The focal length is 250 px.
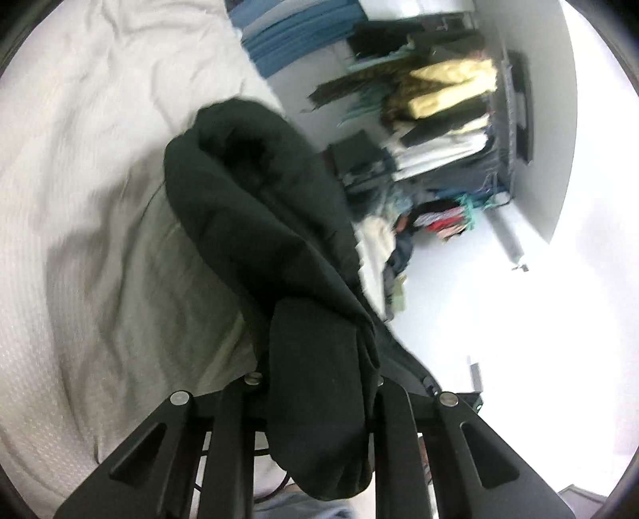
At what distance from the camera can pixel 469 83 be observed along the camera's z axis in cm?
86.5

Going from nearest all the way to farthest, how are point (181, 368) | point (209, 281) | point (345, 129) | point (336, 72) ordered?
point (181, 368) → point (209, 281) → point (336, 72) → point (345, 129)

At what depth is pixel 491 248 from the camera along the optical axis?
197.7cm

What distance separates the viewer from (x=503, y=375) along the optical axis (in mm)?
1422

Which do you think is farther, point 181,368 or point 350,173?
point 350,173

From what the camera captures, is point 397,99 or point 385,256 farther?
point 385,256

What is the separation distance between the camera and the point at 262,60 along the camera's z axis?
1.466 m

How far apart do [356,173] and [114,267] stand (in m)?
2.063

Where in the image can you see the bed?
[80,240]

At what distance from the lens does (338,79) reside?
1168 mm

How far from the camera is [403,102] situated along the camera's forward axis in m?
1.082

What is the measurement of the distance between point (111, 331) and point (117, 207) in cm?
11.9

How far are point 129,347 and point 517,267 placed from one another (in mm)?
2616

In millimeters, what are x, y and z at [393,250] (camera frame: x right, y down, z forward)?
(730, -172, 2196)

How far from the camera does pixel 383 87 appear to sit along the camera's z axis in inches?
52.92

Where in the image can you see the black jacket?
(256, 208)

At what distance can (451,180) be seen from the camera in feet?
5.129

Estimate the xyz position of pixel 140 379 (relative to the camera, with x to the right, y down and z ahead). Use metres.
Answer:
(-0.151, 0.096, 0.159)

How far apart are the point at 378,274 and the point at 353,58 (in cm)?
186.1
